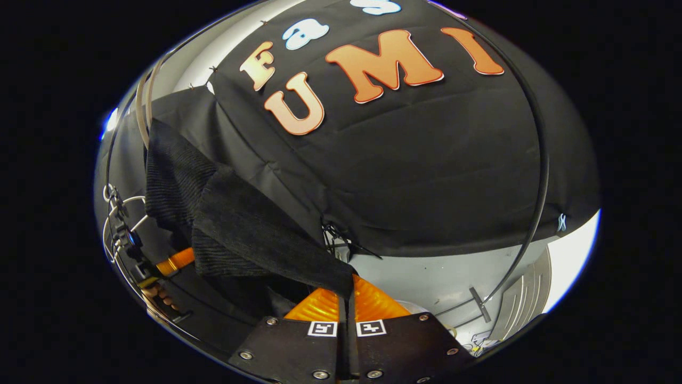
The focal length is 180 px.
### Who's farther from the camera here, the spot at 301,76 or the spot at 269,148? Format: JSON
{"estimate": "spot at 269,148"}

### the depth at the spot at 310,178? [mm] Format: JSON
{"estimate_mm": 1046}

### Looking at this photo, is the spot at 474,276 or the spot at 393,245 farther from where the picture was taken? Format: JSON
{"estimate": "spot at 393,245"}

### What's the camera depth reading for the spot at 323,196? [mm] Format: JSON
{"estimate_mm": 1111}

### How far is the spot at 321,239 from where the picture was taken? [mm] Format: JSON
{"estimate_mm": 1162}

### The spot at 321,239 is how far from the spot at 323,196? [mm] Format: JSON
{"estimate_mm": 347}

